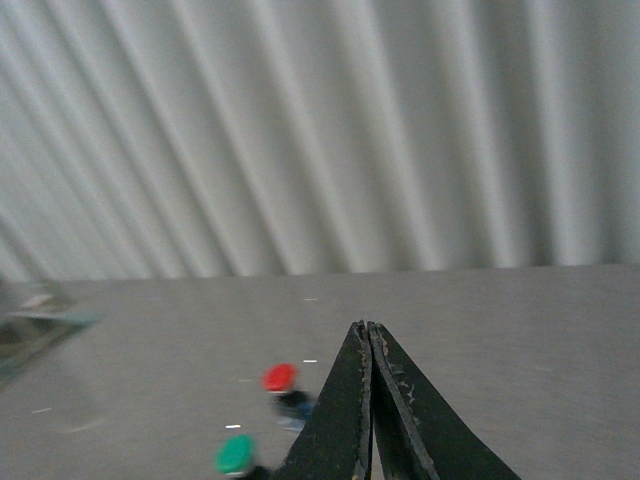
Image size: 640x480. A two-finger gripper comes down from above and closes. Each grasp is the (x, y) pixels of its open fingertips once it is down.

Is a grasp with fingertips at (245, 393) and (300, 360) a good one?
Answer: No

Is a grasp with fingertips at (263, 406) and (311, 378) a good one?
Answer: Yes

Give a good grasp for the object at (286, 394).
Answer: [[269, 411], [310, 381]]

